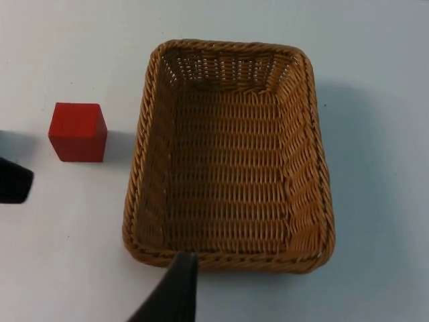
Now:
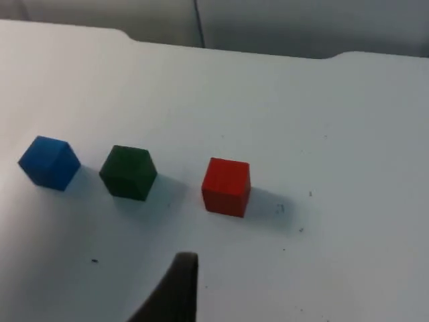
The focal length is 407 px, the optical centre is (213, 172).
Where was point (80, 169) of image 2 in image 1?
out of view
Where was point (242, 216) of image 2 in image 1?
[101, 161]
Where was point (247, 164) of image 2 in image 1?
[97, 105]
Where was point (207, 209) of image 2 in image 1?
[61, 159]
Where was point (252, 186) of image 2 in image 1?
[108, 129]
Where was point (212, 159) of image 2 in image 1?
[57, 104]
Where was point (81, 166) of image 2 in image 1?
out of view
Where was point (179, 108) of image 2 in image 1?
[17, 57]
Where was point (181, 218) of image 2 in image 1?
[33, 173]
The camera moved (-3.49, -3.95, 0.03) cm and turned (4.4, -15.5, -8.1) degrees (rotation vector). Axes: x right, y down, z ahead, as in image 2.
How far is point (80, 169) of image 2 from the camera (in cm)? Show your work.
Match in image 1: out of view, so can't triangulate
Depth by eye: about 58.9 cm
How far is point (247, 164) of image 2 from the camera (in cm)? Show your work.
Match in image 1: (97, 105)
Lens distortion: small
Without the rotation = (97, 105) rotated by (-4.4, 15.5, 8.1) degrees = (218, 131)
Shift in y = 131 - 164 = -33 px
Pixels from centre = 131 - 172 = -41 px
Depth = (focal length * move down - pixels from centre * move ahead) / shift = (407 * (-3.95) - (-41) * 0.03) / (-33) = (-1607.65 - (-1.23)) / (-33) = -1606.42 / (-33) = 48.7 cm
